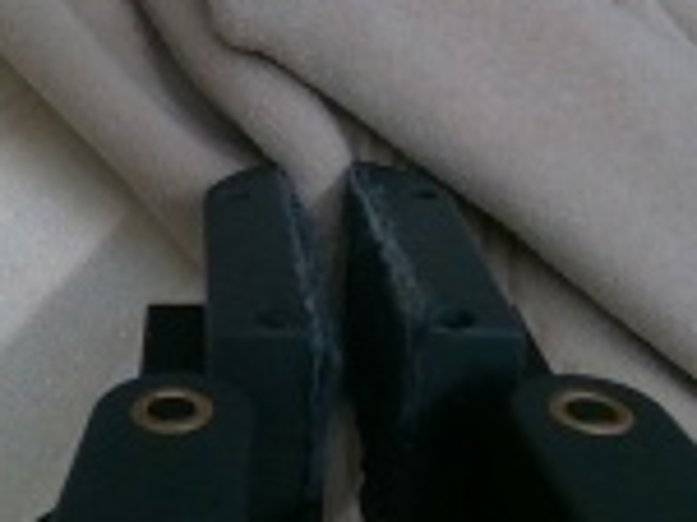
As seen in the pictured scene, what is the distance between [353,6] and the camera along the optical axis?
0.342ft

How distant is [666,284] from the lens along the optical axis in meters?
0.10

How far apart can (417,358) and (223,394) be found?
1.5cm

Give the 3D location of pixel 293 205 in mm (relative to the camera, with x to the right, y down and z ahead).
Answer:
(-6, -5, 96)

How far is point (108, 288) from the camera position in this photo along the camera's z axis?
11.0cm

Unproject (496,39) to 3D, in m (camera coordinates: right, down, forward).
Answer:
(0.016, -0.025, 0.114)

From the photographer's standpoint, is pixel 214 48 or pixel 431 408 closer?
pixel 431 408

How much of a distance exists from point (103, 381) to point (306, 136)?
0.04m

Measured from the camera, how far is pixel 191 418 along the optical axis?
0.07 meters

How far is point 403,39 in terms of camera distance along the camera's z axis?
0.11 metres

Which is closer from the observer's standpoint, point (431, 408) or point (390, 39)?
point (431, 408)

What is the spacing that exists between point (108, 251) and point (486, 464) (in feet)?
0.16

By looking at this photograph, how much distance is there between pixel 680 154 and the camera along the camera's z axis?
11.8cm

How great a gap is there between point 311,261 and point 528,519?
0.03 m

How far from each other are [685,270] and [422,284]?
0.119 feet

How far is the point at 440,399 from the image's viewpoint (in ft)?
0.26

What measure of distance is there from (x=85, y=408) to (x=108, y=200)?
24 mm

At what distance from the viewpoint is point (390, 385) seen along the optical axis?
0.270 feet

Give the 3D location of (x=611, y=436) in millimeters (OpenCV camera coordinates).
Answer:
(18, 12, 72)

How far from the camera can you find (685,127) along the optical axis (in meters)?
0.12
